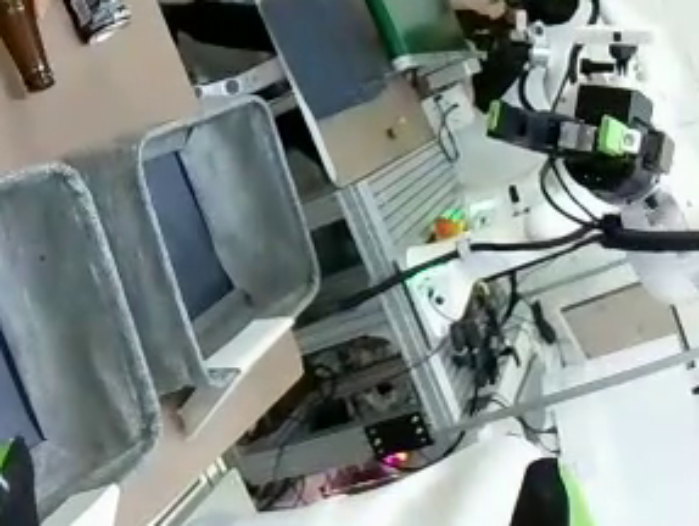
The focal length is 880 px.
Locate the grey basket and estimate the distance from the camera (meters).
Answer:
(244, 183), 0.943 meters

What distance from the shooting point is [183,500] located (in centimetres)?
99.5

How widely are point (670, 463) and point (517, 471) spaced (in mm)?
1229

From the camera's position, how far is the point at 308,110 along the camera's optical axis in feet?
6.128

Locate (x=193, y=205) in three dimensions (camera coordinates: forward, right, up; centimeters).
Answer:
(92.6, -16.4, 6.1)

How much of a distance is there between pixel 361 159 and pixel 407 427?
0.673 metres

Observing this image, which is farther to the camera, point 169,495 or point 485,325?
point 485,325

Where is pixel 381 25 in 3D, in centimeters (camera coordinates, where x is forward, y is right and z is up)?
(190.2, 7.8, 52.1)

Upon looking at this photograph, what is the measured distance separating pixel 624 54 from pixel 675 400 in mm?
1356

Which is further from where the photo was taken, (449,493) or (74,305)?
(449,493)

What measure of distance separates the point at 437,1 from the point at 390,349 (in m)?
0.980

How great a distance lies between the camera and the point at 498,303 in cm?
265.7

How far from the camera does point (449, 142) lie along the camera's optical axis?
2.890m

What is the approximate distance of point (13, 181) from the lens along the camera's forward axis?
21.08 inches

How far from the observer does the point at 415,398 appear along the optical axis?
2.131 metres

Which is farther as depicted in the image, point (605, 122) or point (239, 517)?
point (239, 517)

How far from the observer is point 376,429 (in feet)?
7.022

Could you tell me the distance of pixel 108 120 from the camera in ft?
2.785
